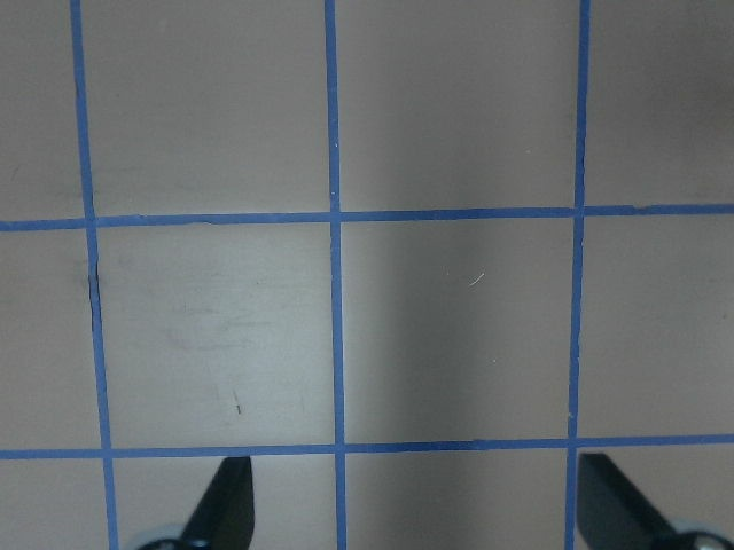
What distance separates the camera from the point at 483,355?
541mm

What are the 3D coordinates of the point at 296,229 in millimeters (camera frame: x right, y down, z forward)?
(-75, -44, 527)

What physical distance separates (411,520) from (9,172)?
1.764ft

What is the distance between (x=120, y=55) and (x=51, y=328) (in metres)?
0.279

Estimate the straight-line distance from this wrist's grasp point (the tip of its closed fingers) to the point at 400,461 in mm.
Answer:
416

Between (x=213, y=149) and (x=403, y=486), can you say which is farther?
(x=403, y=486)

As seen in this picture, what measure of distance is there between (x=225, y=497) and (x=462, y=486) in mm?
484

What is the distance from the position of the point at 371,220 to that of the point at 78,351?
0.325m

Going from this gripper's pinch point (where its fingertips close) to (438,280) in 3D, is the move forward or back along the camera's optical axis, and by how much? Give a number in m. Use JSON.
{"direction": "forward", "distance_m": 0.373}

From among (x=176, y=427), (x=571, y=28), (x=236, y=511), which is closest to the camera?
(x=236, y=511)

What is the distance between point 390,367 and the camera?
54.2cm

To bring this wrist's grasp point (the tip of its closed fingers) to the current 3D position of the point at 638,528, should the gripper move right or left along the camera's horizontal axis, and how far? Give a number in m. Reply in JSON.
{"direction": "right", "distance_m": 0.045}

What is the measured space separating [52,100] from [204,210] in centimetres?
17.9

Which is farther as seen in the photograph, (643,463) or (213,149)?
(643,463)

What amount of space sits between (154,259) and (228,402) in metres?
0.164

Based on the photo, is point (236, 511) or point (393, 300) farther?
point (393, 300)

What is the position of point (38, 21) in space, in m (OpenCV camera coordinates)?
(-0.318, -0.242, 0.503)

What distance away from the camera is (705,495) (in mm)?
559

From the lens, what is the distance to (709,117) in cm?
51.9

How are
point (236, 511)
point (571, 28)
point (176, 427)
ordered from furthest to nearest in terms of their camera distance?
point (176, 427) → point (571, 28) → point (236, 511)

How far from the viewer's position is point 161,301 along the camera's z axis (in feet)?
1.750

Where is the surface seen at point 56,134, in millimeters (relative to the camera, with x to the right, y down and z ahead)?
(-307, -136, 515)

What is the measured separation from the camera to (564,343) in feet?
1.775

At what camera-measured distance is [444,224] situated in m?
0.527

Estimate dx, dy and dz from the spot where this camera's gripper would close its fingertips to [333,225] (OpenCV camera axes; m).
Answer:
(-0.050, -0.107, 0.366)

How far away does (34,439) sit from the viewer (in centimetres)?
54.7

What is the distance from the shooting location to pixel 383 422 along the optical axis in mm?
548
